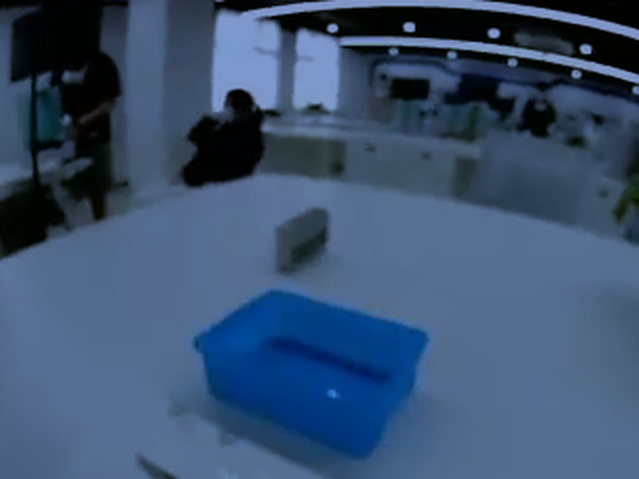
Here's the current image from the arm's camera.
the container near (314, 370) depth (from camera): 0.4 m
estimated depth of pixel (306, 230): 0.6 m
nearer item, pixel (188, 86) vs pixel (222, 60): pixel (188, 86)
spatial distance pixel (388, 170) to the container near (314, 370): 2.5 m
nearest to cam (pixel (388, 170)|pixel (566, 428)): pixel (566, 428)
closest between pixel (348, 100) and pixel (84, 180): pixel (84, 180)
